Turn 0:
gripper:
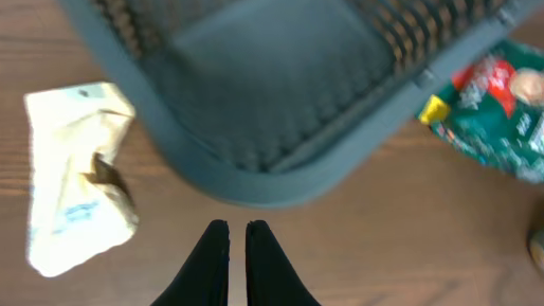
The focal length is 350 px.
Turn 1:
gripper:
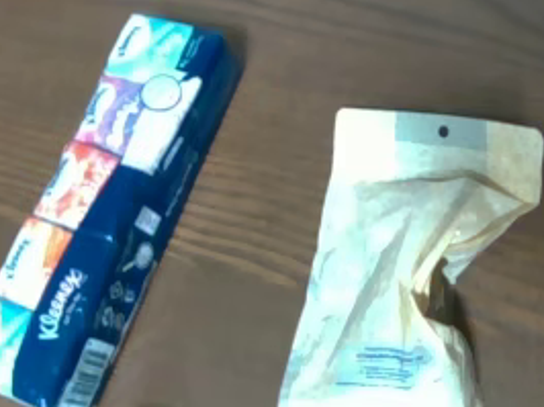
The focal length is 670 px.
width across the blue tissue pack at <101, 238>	85 mm
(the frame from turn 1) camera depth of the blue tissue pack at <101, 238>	412 mm
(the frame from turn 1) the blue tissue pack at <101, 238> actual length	266 mm
